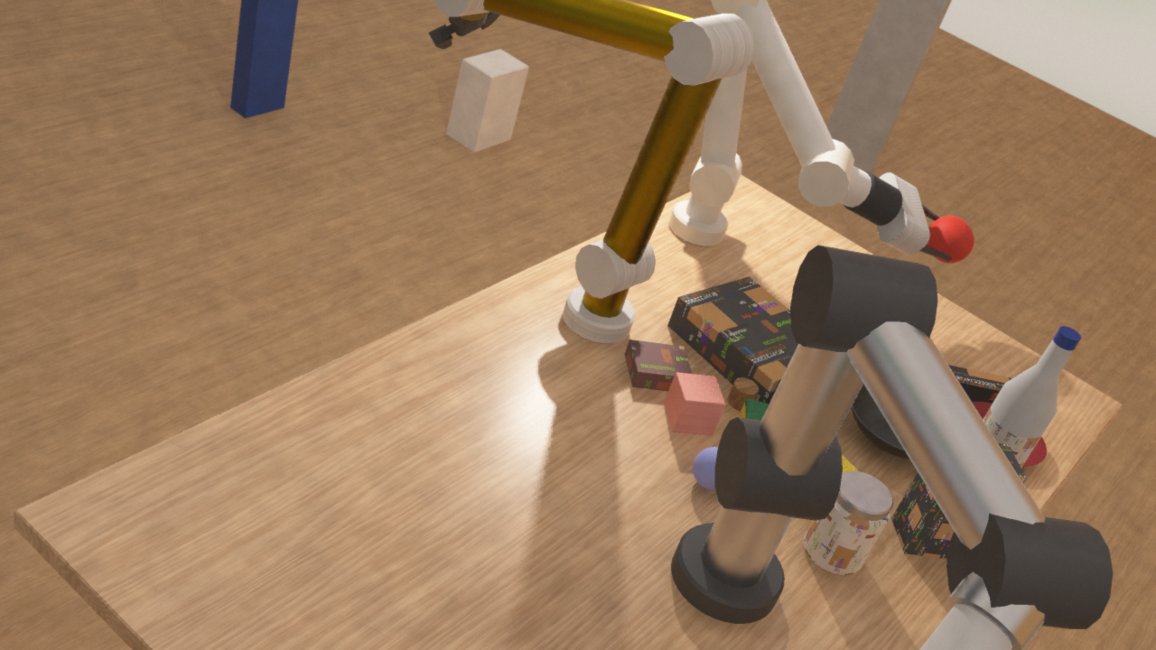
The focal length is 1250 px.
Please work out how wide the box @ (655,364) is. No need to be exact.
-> 0.1 metres
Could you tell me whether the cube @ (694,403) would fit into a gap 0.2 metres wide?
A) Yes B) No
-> A)
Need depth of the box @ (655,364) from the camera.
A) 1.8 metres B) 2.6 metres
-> A)
